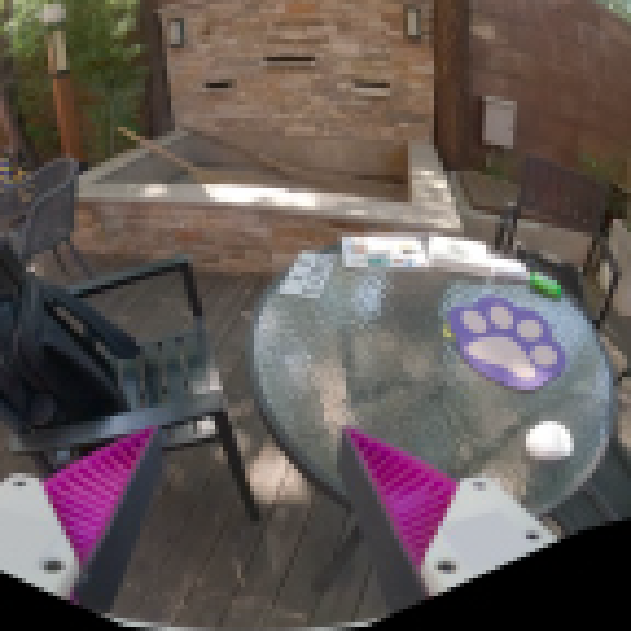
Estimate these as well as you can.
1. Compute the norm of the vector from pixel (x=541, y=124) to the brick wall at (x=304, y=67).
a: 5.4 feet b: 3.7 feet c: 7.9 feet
c: 7.9 feet
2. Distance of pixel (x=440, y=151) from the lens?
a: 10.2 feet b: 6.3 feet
a: 10.2 feet
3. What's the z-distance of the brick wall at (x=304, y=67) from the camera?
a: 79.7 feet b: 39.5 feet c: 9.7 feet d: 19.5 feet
c: 9.7 feet
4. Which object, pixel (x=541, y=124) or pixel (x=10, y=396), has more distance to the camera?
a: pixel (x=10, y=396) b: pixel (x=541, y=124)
b: pixel (x=541, y=124)
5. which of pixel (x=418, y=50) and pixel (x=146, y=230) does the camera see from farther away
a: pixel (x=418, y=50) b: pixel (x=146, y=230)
a: pixel (x=418, y=50)
